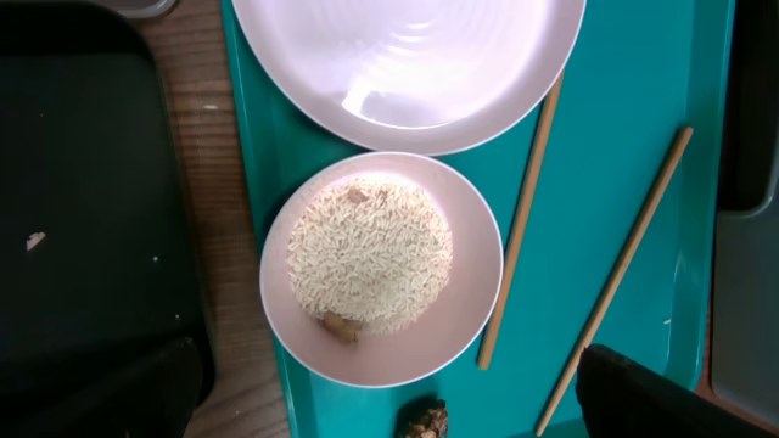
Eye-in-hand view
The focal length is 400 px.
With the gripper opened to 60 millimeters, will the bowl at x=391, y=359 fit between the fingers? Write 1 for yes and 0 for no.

0

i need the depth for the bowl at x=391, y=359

approximately 216 millimeters

